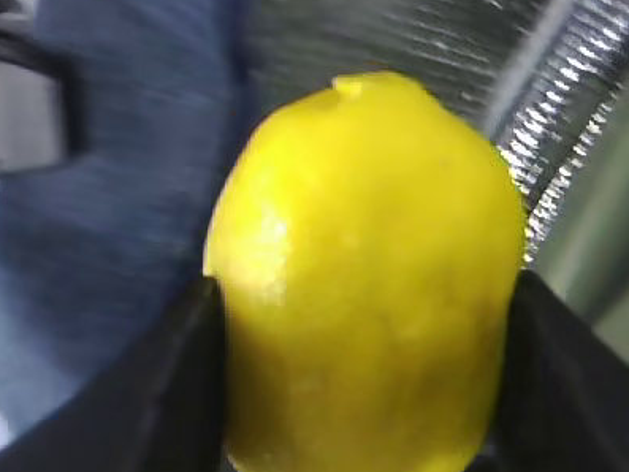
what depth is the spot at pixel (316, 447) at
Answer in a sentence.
From the lens, the spot at pixel (316, 447) is about 0.108 m away.
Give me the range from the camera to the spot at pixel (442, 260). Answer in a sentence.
Measured from the camera, the spot at pixel (442, 260) is 0.101 m away.
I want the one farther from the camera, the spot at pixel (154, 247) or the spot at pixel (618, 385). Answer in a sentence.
Of the spot at pixel (154, 247) and the spot at pixel (618, 385), the one with the larger depth is the spot at pixel (154, 247).
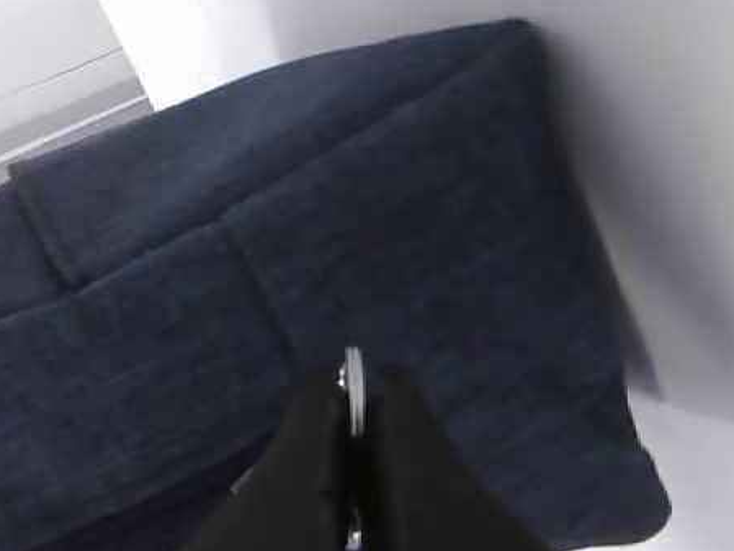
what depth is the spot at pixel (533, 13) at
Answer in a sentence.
From the lens, the spot at pixel (533, 13) is about 0.176 m away.
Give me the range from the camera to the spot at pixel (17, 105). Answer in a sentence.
Measured from the camera, the spot at pixel (17, 105) is 1.045 m away.
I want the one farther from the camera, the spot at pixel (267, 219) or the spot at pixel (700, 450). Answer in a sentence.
Of the spot at pixel (267, 219) and the spot at pixel (700, 450), the one with the larger depth is the spot at pixel (700, 450).
